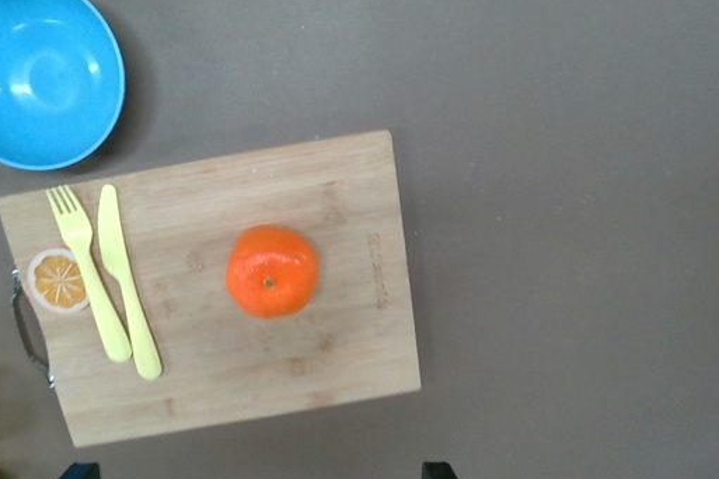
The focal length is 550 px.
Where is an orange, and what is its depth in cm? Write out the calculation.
Position in the image: (272, 266)
Opposite edges: (230, 258), (316, 286)
Span in pixels = √((316 − 230)² + (286 − 258)²) = 90 px
Physical span ≈ 7.1 cm
Depth = focal length × physical span / span in pixels = 550 × 7.1 / 90 = 43.4 cm
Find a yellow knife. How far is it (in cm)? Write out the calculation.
Position in the image: (114, 250)
Opposite edges: (101, 194), (149, 378)
Span in pixels = √((149 − 101)² + (378 − 194)²) = 190 px
Physical span ≈ 16.6 cm
Depth = focal length × physical span / span in pixels = 550 × 16.6 / 190 = 48.1 cm
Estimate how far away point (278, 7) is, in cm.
42.9
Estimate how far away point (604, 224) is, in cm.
48.6
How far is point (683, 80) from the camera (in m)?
0.458
